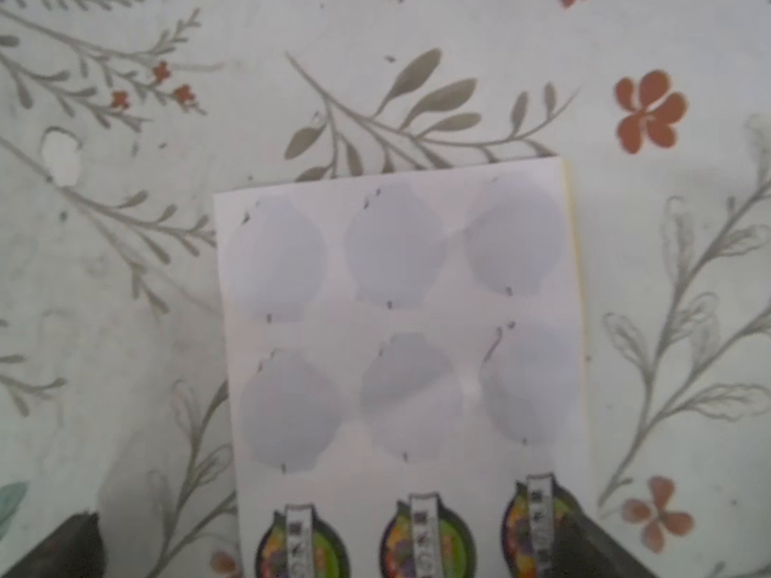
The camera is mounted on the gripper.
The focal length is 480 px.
To slide the floral table cover at (9, 46) away from the centre of the photo, which side of it should you push on, left or right?
Answer:
Right.
If a hand at the photo's centre retreats from the floral table cover at (9, 46), does it go left or right?
Answer:
Right.
